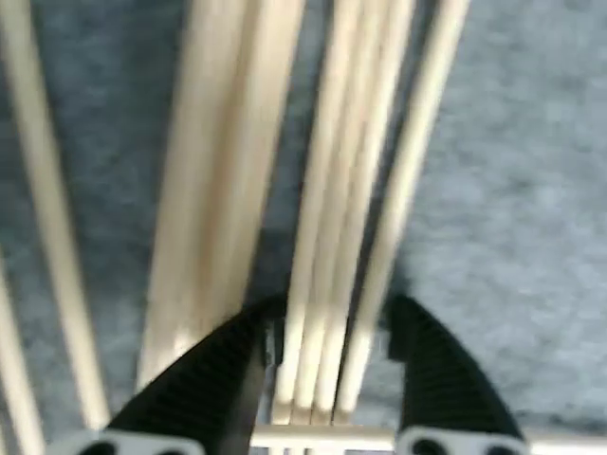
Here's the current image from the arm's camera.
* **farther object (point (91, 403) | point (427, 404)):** Point (91, 403).
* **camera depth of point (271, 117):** 0.100 meters.
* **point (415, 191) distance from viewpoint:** 0.109 meters.
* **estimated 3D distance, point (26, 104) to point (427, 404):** 0.109 meters.
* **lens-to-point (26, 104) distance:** 0.098 meters.
